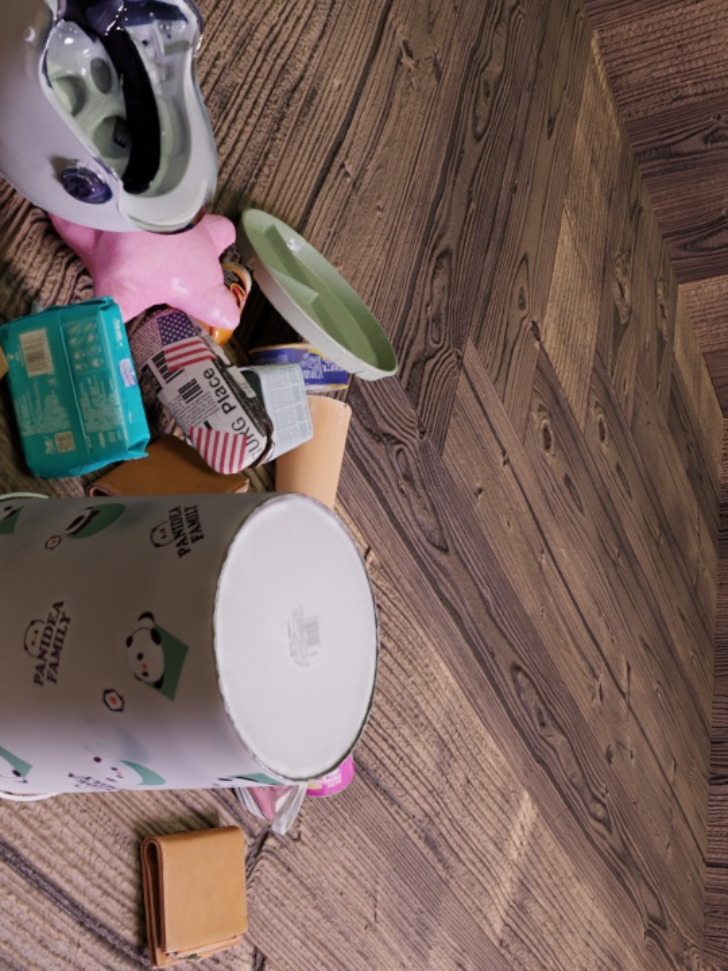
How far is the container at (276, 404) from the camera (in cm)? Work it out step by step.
Opposite edges: (188, 429), (313, 429)
True size ≈ 12.0 cm
Apparent size = 313 − 188 = 125 px
Focal length ≈ 1240 px
Depth = focal length × true size / apparent size = 1240 × 12.0 / 125 = 119.0 cm
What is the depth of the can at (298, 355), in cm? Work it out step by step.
Opposite edges: (260, 347), (345, 390)
True size ≈ 10.0 cm
Apparent size = √((345 − 260)² + (390 − 347)²) = 95 px
Depth = focal length × true size / apparent size = 1240 × 10.0 / 95 = 130.5 cm
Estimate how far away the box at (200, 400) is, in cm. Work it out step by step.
Opposite edges: (132, 323), (263, 461)
True size ≈ 16.7 cm
Apparent size = √((263 − 132)² + (461 − 323)²) = 190 px
Depth = focal length × true size / apparent size = 1240 × 16.7 / 190 = 109.0 cm
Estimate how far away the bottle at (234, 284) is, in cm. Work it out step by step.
Opposite edges: (242, 265), (210, 338)
True size ≈ 7.6 cm
Apparent size = √((242 − 210)² + (338 − 265)²) = 80 px
Depth = focal length × true size / apparent size = 1240 × 7.6 / 80 = 117.8 cm
